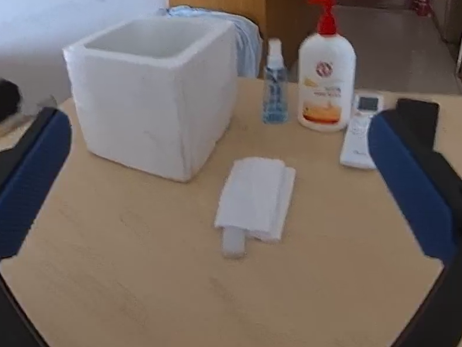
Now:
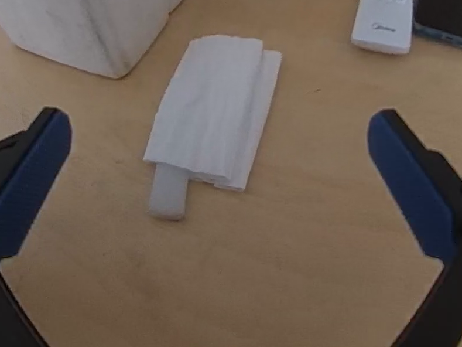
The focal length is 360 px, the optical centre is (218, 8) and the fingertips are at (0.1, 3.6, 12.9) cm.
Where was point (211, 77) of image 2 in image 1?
[254, 181]
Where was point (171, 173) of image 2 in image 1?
[234, 232]
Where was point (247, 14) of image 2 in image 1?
[268, 146]
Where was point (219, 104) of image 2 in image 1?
[261, 195]
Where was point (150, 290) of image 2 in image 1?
[227, 298]
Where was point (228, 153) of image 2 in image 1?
[270, 221]
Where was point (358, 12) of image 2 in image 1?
[344, 144]
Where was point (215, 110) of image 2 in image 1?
[259, 198]
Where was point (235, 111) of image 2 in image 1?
[271, 199]
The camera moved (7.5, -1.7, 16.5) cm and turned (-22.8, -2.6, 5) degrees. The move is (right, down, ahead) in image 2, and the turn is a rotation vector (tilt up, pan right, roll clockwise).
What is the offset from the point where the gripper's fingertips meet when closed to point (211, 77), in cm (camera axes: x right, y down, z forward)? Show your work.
In image 1: (254, 181)
Lens distortion: too large to triangulate
Depth ≈ 26.0 cm
Right of the camera = (x - centre x) * depth / focal length = (211 - 218) * 26.0 / 360 = -0.5 cm
Down from the camera = (y - centre y) * depth / focal length = (77 - 8) * 26.0 / 360 = 5.0 cm
Offset = (right, down, depth) - fingertips = (-0.5, 5.0, 26.0) - (0.1, 3.6, 12.9) = (-0.6, 1.4, 13.1) cm
Between the fingers? no
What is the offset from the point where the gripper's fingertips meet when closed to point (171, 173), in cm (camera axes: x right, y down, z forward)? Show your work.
In image 1: (234, 232)
Lens distortion: too large to triangulate
Depth ≈ 20.5 cm
Right of the camera ≈ -2.9 cm
Down from the camera ≈ 10.3 cm
Offset = (right, down, depth) - fingertips = (-2.9, 10.3, 20.5) - (0.1, 3.6, 12.9) = (-3.0, 6.7, 7.6) cm
Between the fingers? no
